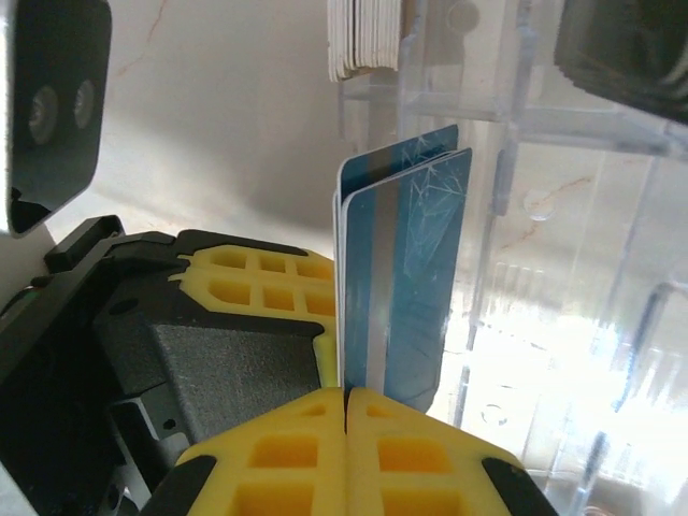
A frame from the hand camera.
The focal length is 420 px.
Q1. Estimate the distance between the camera and the point at (529, 149). Tell me briefly.
A1. Looks like 12.7 cm.

Q2. I want to know how far the point at (86, 295) is from the point at (529, 149). Tell me briefly.
A2. roughly 12.5 cm

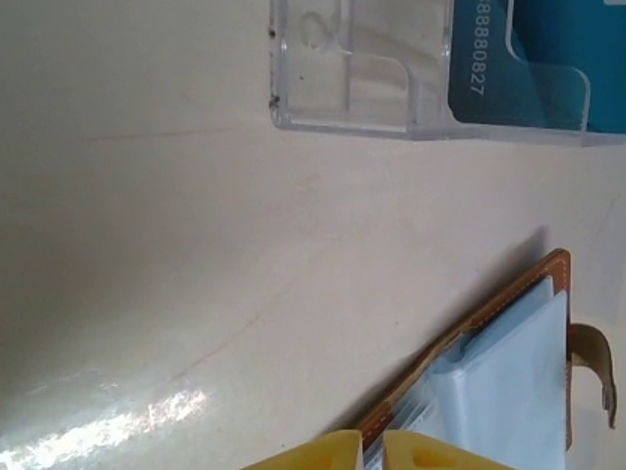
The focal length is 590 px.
Q3. Estimate the distance between the camera and the point at (316, 282). Tell me briefly.
A3. Looks like 14.1 cm.

Q4. I want to know how far the point at (445, 321) is from the point at (63, 111). Tell me briefly.
A4. roughly 13.0 cm

